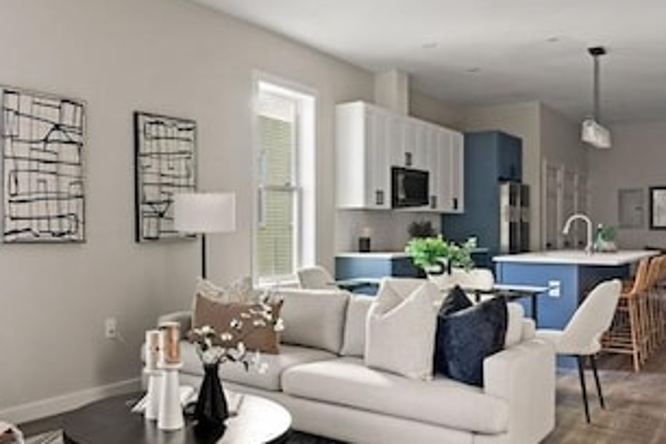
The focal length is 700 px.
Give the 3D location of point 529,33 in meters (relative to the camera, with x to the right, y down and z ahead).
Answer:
(1.62, -1.59, 6.27)

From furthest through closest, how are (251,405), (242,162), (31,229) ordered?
1. (242,162)
2. (31,229)
3. (251,405)

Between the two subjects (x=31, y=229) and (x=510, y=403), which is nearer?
(x=510, y=403)

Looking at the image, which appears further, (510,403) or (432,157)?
(432,157)

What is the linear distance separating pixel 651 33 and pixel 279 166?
3326 mm

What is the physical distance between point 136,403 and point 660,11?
4989 millimetres

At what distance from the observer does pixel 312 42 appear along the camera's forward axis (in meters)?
6.29

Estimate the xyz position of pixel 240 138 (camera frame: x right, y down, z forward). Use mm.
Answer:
(-753, -667, 5560)

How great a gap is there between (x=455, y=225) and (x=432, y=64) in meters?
2.44

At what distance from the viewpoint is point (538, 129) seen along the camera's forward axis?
31.6ft

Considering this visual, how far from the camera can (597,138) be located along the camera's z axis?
696cm

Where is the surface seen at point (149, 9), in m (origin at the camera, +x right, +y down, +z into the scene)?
(-1.27, -1.46, 4.71)

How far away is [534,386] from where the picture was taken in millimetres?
3342

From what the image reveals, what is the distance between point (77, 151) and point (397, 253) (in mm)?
3863

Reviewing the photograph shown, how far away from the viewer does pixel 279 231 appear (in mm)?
6167

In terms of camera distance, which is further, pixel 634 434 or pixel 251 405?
pixel 634 434

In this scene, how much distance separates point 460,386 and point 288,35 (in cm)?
385

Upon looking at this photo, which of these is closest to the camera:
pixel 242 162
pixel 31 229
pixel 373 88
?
pixel 31 229

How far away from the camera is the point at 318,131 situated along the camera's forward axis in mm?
6541

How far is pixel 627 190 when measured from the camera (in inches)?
469

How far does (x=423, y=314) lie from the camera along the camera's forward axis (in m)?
3.24

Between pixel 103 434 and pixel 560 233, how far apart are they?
903cm

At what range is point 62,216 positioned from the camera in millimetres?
4046
